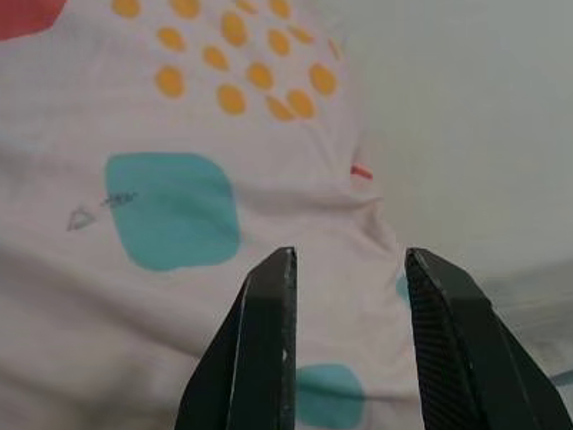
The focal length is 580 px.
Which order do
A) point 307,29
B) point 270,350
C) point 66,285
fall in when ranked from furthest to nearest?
1. point 307,29
2. point 66,285
3. point 270,350

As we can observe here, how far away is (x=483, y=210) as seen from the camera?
0.34 m

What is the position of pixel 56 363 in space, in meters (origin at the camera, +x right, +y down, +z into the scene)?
(-0.088, 0.057, 0.225)

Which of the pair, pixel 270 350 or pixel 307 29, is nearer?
pixel 270 350

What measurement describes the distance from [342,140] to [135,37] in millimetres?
107

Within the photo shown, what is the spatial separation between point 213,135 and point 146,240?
0.05 meters

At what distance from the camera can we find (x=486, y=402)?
0.237ft

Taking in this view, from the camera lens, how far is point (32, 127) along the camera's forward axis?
231 millimetres

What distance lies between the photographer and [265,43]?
278 millimetres

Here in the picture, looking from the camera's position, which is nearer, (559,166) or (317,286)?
(317,286)

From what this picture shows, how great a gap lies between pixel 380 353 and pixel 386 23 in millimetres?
264

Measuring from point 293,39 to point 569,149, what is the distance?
0.20 meters

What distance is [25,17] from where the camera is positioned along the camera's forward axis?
0.25 m

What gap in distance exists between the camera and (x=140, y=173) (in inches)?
9.07

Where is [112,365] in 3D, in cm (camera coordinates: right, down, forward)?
(-6.7, 5.7, 22.5)

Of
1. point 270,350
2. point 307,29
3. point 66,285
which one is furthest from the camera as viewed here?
point 307,29

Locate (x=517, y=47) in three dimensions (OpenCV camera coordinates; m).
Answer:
(0.167, -0.121, 0.403)

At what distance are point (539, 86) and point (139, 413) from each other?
32.5cm

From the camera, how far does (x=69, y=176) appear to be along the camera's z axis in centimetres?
22.7

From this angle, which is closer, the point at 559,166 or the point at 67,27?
the point at 67,27

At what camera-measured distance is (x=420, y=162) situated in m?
0.35

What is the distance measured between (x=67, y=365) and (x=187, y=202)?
0.08 m

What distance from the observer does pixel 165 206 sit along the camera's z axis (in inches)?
9.00
